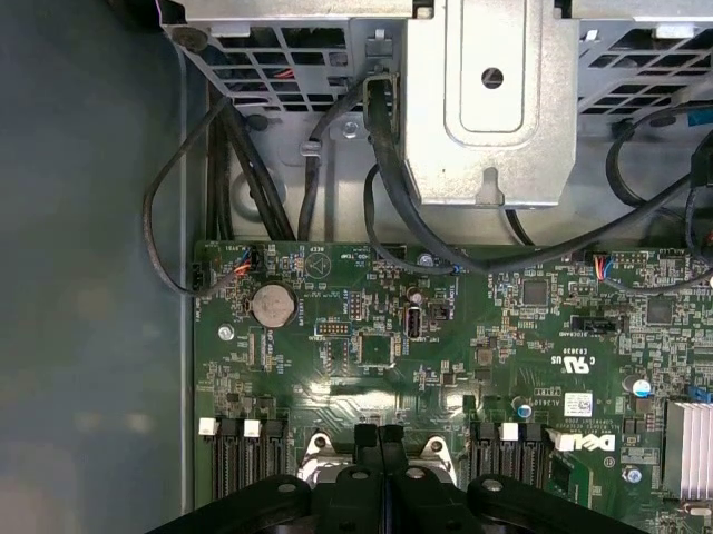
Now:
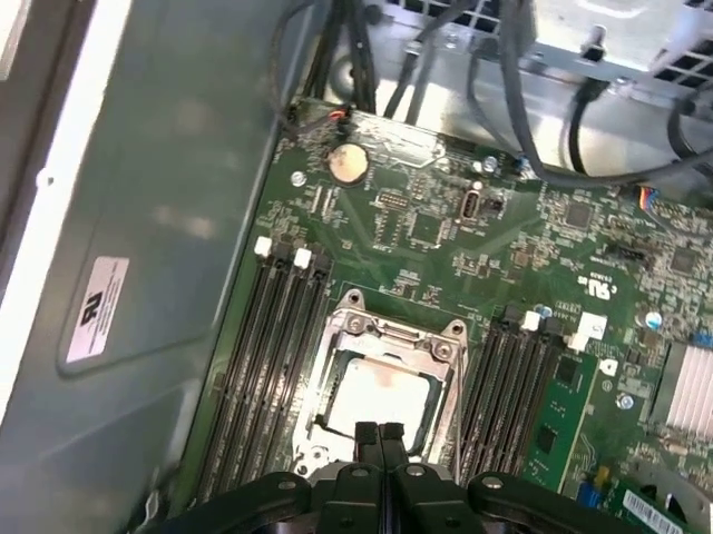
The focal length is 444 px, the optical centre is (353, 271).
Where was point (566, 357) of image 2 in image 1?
[557, 458]
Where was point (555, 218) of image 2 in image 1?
[510, 302]
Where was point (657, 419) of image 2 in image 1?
[671, 484]
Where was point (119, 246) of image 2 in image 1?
out of view
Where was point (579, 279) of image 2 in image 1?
[553, 360]
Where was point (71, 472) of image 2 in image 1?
out of view
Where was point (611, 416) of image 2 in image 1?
[621, 492]
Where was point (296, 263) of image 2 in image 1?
[247, 434]
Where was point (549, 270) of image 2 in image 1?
[518, 359]
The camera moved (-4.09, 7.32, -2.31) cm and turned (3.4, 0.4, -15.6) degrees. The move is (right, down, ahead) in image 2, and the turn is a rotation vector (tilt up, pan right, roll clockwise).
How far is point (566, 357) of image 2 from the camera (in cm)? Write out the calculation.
In image 1: (557, 458)
Lens distortion: small
Without the rotation = (557, 458) rotated by (-3.4, -0.4, 15.6) degrees = (497, 539)
Disparity in y = 539 − 357 = 182 px
Pixels from centre = 539 − 271 = 268 px
Depth = (focal length × move down − pixels from centre × move ahead) ÷ disparity = (444 × 7.32 − 268 × (-2.31)) ÷ 182 = (3250.08 − (-619.08)) ÷ 182 = 3869.16 ÷ 182 = 21.3 cm
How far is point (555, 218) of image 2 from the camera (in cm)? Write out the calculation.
In image 1: (510, 302)
Lens distortion: small
Without the rotation = (510, 302) rotated by (-3.4, -0.4, 15.6) degrees = (490, 369)
Disparity in y = 369 − 218 = 151 px
Pixels from centre = 369 − 271 = 98 px
Depth = (focal length × move down − pixels from centre × move ahead) ÷ disparity = (444 × 7.32 − 98 × (-2.31)) ÷ 151 = (3250.08 − (-226.38)) ÷ 151 = 3476.46 ÷ 151 = 23.0 cm
